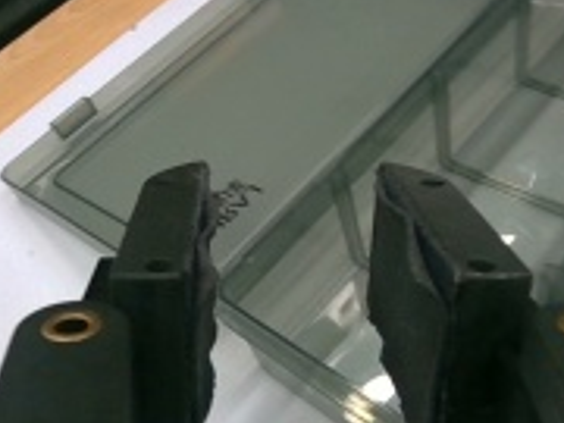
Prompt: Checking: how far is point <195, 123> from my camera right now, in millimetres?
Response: 281 mm.

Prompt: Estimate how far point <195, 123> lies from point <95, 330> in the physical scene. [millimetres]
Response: 212 mm.

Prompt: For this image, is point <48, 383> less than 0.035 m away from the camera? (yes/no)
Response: No.

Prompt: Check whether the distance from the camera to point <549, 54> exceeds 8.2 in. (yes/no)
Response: Yes.

